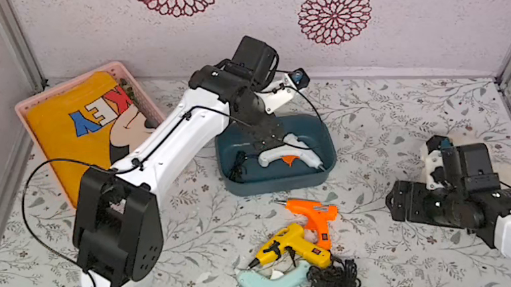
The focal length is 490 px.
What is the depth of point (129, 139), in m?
1.049
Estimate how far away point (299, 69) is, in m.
0.853
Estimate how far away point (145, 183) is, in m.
0.561
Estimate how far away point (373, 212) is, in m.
1.008
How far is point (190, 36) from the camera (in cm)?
118.2
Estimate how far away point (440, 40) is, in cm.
120.9
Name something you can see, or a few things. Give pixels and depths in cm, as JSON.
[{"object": "black cord of white gun", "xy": [236, 175], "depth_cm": 102.6}, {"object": "orange hot glue gun", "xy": [318, 215], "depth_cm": 97.9}, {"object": "yellow hot glue gun", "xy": [291, 238], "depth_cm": 94.0}]
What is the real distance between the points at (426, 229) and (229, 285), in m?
0.403
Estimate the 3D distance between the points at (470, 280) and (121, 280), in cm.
65.5
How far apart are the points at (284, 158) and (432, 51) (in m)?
0.488
